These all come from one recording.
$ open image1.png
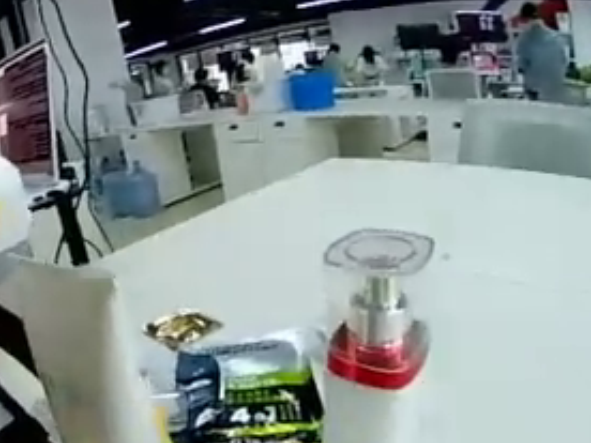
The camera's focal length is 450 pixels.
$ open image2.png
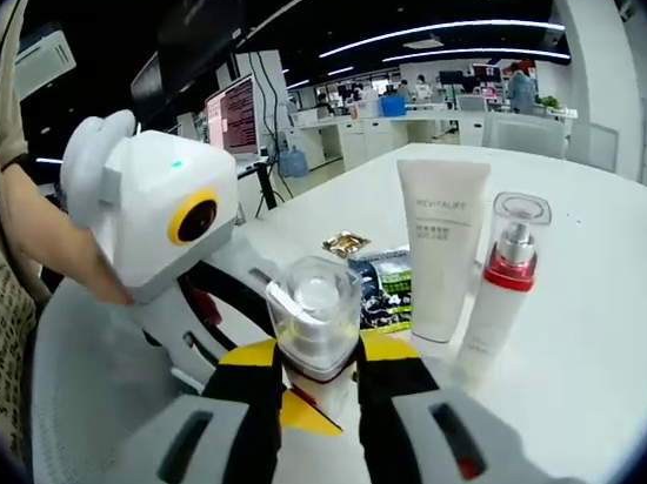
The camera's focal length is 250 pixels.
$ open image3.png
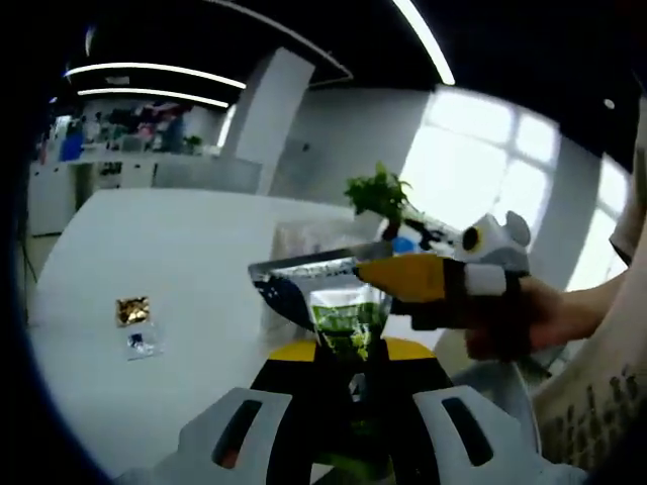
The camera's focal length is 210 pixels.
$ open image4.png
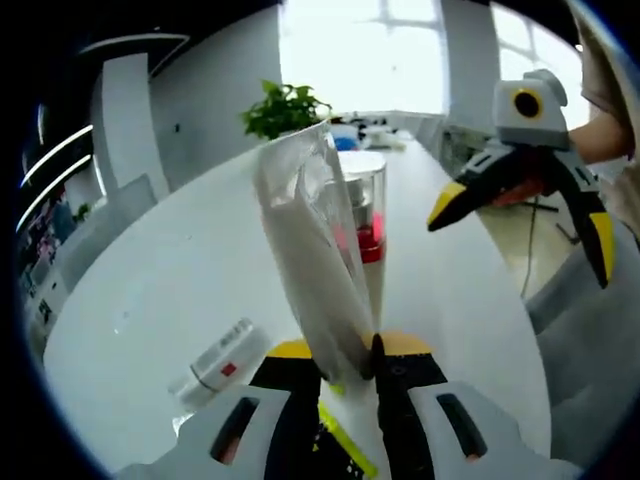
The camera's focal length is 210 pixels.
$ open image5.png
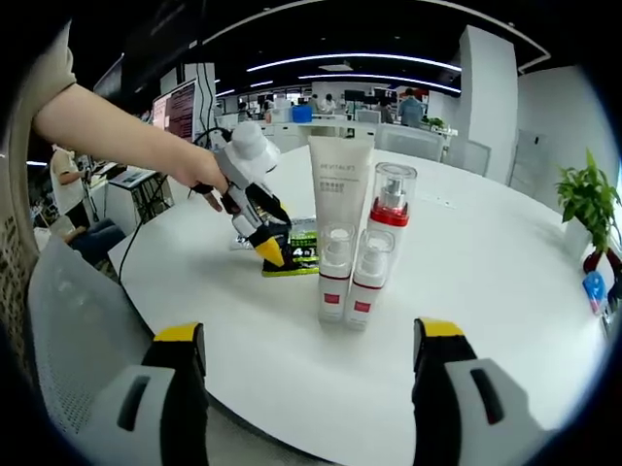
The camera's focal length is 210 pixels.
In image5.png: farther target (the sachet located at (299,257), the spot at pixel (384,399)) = sachet located at (299,257)
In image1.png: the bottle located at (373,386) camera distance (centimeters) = 16.0
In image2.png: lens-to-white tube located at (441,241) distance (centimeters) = 14.8
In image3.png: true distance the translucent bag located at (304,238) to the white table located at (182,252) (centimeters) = 34.8
